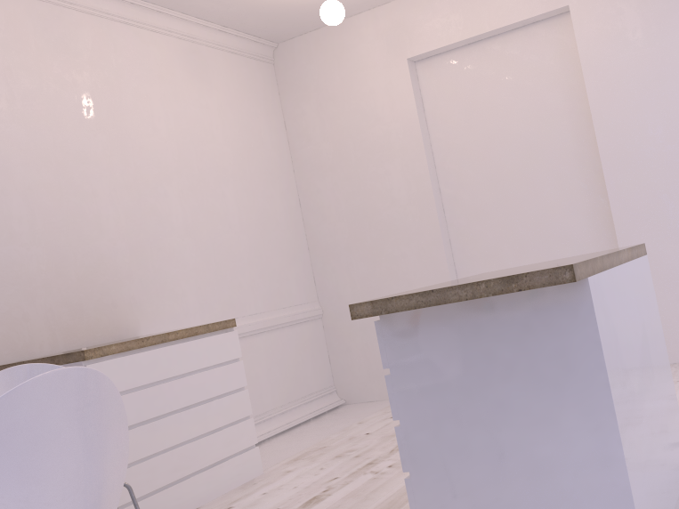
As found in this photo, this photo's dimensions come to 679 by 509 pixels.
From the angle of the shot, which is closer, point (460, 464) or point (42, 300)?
point (460, 464)

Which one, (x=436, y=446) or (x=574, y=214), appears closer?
(x=436, y=446)

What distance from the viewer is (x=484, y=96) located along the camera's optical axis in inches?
224

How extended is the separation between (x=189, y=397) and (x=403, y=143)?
2.80 m

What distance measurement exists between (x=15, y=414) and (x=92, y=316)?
2.98 metres

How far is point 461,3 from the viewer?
5605 mm

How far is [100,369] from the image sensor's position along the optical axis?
3.46 metres

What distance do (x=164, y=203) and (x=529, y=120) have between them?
2583mm

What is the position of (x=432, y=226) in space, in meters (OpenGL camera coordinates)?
(0.69, 0.21, -5.82)

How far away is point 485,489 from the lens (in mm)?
2221

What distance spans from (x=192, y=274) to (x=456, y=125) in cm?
222

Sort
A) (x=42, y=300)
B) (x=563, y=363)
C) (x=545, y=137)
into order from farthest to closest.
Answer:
(x=545, y=137) > (x=42, y=300) > (x=563, y=363)

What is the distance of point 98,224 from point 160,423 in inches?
53.9

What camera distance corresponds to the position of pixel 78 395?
1.61m

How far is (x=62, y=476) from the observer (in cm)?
155

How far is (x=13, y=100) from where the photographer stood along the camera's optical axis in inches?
165

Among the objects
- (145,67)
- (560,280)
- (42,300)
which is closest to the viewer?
(560,280)

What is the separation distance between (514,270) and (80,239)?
2.69 metres

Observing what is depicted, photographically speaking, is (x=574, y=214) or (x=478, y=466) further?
(x=574, y=214)

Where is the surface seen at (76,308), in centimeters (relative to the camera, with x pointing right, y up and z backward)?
(-139, -29, -430)

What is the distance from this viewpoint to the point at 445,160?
5.88 meters

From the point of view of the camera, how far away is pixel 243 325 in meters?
5.44

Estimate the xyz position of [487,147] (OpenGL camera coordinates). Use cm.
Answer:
(108, 78, -571)
